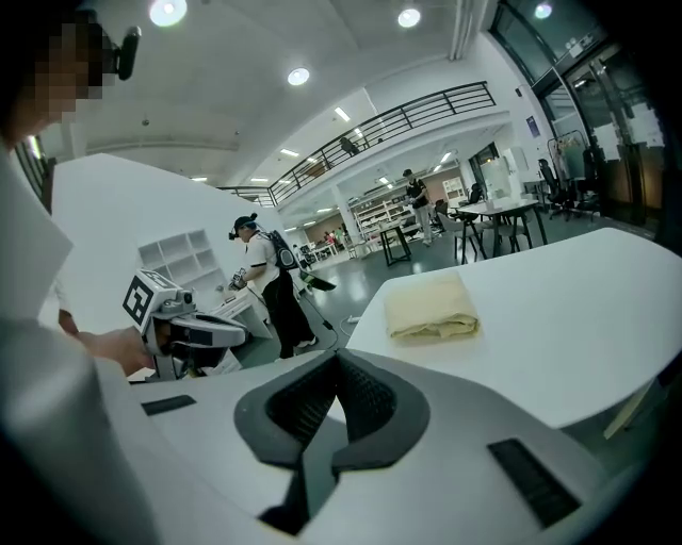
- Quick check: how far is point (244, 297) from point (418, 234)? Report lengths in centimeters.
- About 530.0 centimeters
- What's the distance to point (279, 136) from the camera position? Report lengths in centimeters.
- About 469.8 centimeters
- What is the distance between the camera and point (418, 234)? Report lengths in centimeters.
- About 510.3 centimeters
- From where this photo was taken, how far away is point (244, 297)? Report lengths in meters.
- About 2.045 meters
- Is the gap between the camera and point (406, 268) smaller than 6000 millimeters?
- Yes
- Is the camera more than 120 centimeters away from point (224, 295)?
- Yes
